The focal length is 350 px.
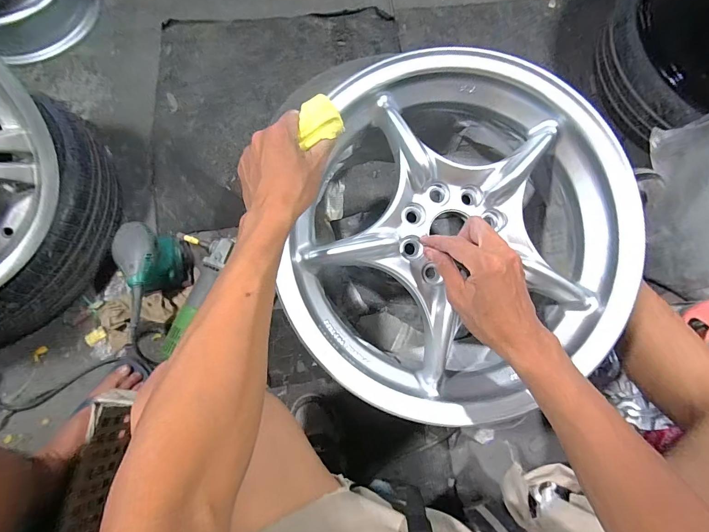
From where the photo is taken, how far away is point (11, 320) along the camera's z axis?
640 millimetres

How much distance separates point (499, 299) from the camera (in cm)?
32.9

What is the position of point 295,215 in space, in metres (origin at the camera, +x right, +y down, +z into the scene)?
(-0.055, -0.047, 0.331)

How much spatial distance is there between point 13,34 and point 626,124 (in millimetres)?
1393

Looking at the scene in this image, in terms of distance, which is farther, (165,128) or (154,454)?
(165,128)

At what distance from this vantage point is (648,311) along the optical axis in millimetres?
535

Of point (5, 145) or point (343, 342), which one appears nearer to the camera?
point (343, 342)

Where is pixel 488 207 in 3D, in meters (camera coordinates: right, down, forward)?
(0.158, -0.069, 0.416)

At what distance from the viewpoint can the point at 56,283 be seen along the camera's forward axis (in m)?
0.648

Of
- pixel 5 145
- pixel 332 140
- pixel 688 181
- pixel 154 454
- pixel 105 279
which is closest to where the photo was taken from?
pixel 154 454

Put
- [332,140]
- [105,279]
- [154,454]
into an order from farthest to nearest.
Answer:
[105,279] > [332,140] > [154,454]

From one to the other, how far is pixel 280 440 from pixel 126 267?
18.04 inches

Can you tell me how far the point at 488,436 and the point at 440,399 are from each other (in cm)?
34.5

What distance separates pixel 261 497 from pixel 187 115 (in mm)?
832

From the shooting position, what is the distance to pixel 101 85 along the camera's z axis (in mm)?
860

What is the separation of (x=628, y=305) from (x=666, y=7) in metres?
0.804

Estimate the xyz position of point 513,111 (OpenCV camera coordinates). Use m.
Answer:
(0.194, -0.188, 0.428)

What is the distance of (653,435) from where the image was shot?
602mm

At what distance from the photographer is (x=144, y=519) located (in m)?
0.196

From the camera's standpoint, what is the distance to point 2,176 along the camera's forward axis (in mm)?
539

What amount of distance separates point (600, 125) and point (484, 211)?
0.510 feet

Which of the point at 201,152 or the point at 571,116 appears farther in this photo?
the point at 201,152

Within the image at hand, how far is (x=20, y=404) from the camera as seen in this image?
670mm
